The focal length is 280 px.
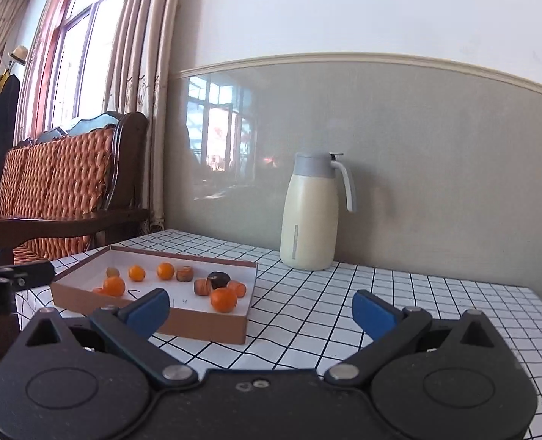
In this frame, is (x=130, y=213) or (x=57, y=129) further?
(x=57, y=129)

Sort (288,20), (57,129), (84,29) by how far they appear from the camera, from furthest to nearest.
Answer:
1. (84,29)
2. (57,129)
3. (288,20)

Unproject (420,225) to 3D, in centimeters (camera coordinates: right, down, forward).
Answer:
(39.3, 1.3, 67.2)

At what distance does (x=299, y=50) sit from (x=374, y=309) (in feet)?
2.76

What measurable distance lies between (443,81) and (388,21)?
0.24 m

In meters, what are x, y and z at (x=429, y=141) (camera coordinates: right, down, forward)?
(0.412, -0.205, 0.633)

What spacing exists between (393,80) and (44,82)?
93.92 inches

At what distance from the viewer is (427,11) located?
0.57m

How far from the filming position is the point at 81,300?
0.35 m

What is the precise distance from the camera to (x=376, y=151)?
69.4 centimetres

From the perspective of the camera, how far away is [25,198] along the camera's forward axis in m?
1.09

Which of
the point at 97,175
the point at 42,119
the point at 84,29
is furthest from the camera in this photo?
the point at 42,119

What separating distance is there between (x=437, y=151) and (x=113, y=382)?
775 mm

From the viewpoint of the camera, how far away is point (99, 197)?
0.82 meters

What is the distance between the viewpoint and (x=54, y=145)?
1037 millimetres

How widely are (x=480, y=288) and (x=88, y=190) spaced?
48.23 inches

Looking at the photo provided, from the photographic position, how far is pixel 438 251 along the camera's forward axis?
2.157 ft

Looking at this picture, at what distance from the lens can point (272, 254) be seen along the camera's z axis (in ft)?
2.50

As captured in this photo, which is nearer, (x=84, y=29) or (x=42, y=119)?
(x=84, y=29)

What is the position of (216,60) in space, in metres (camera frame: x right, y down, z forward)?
(-0.186, -0.554, 0.863)

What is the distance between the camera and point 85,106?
1.34 m

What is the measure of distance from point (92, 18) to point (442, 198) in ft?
7.13

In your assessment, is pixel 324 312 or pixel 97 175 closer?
pixel 324 312
